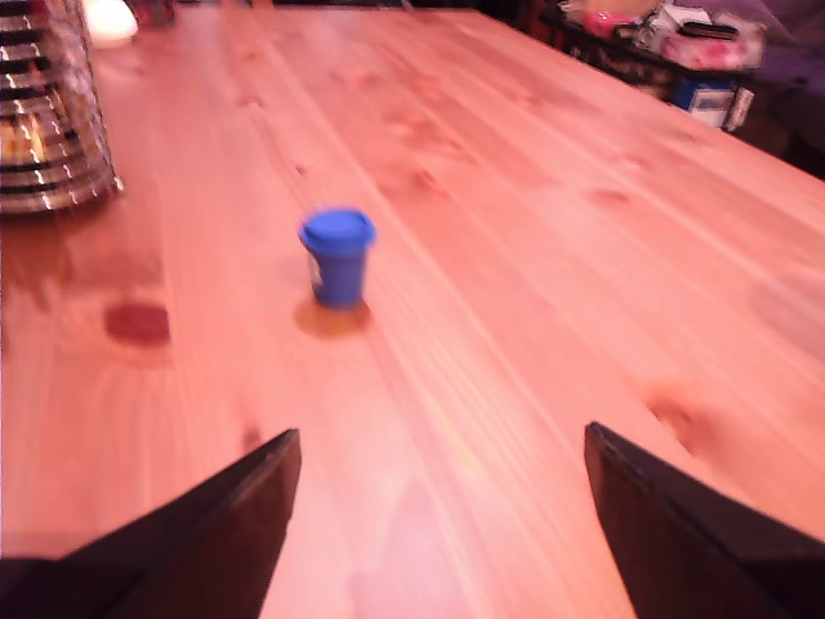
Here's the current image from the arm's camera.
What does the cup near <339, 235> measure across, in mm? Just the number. 28
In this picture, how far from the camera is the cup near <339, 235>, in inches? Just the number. 10.5
